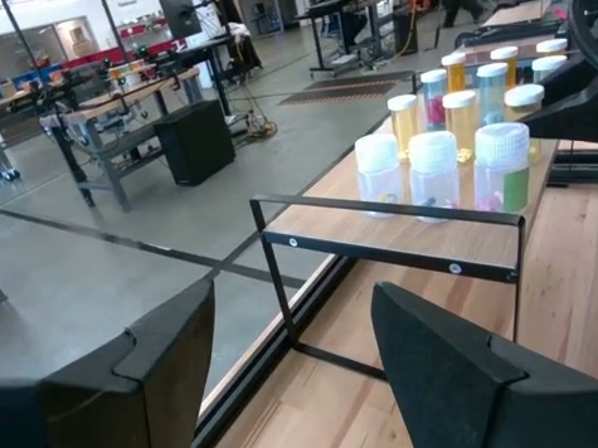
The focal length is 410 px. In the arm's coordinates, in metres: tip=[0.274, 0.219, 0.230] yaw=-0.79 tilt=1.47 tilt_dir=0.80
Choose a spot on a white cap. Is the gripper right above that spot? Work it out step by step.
White cap: at (458, 100)
Going straight down, the gripper lands: below the picture
Gap right in the picture ≈ 0.155 m
Gap up in the picture ≈ 0.273 m
Picture right, in the arm's axes = (cos(yaw), sin(yaw)) = (cos(-0.79), sin(-0.79)) = (0.704, -0.710)
Picture up, in the arm's axes = (-sin(yaw), cos(yaw)) = (0.710, 0.704)
Move = gap right × picture right + gap up × picture up = 0.155 × (0.704, -0.710) + 0.273 × (0.710, 0.704) = (0.303, 0.082) m
Goal = tip + move = (0.274, 0.219) + (0.303, 0.082) = (0.577, 0.301) m
Length of the move = √(0.303² + 0.082²) = 0.314 m
Lined up (within 0.02 m)? 0.314 ≥ 0.02, so no
